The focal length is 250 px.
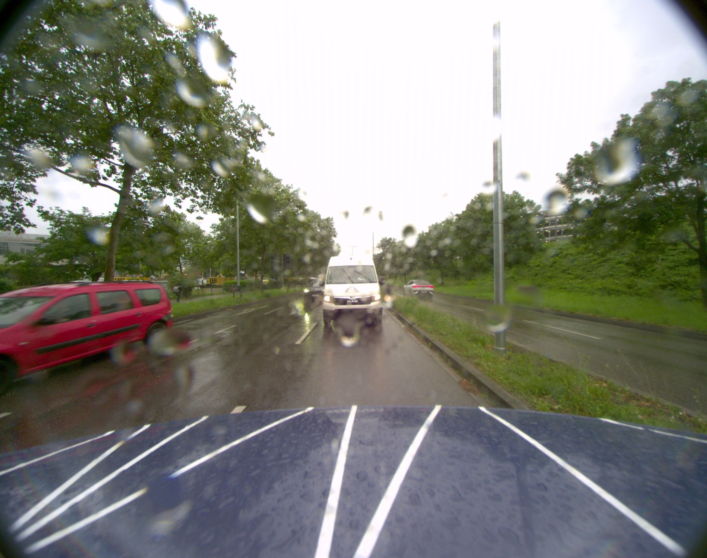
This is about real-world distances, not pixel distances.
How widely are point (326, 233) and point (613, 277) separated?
3782cm

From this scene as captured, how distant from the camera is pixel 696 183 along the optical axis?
356 inches

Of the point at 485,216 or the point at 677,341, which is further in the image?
the point at 485,216

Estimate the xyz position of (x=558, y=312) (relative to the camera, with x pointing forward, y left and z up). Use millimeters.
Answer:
(11893, -9735, -1496)

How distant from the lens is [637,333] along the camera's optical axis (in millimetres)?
8328

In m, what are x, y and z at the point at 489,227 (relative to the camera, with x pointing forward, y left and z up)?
(21.95, -11.92, 4.80)

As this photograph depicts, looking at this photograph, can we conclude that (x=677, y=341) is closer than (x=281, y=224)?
Yes

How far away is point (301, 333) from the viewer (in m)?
8.05

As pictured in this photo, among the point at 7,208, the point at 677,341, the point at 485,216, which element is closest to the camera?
the point at 677,341

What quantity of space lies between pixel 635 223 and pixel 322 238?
41.8 m

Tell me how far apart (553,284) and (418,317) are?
65.3ft

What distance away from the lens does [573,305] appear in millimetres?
13769

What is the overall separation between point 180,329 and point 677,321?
55.8ft

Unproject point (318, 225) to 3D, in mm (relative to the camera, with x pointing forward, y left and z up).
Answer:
(46446, 6815, 10459)

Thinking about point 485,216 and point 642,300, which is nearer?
point 642,300

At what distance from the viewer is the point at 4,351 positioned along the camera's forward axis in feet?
11.8

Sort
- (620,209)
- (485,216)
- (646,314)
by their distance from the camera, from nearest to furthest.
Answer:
(646,314) → (620,209) → (485,216)

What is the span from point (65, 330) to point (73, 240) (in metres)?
27.9

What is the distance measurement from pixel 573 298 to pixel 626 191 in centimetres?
851

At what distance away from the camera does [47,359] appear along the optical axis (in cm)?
403

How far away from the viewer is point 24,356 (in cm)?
377

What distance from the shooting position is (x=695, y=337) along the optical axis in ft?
23.1

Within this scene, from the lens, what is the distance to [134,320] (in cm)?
566
